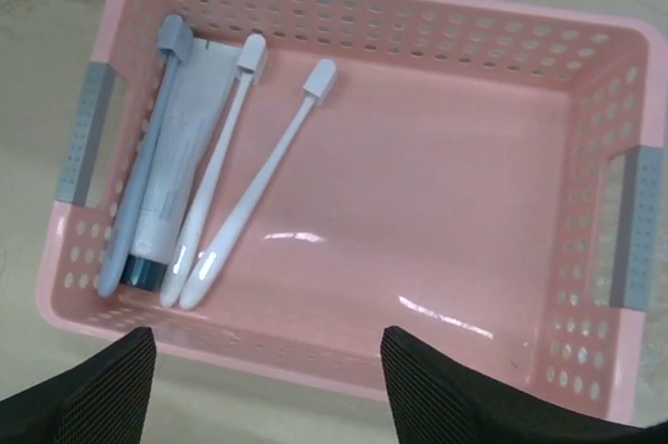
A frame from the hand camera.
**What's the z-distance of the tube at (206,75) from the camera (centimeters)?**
The depth is 36.5 centimeters.

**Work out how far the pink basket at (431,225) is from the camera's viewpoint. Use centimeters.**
Approximately 34.7 centimeters.

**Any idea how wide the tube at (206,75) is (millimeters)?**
Around 27 millimeters across.

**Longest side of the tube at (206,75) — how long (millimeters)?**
close to 171 millimeters

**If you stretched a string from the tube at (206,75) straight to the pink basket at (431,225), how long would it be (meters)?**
~0.178 meters

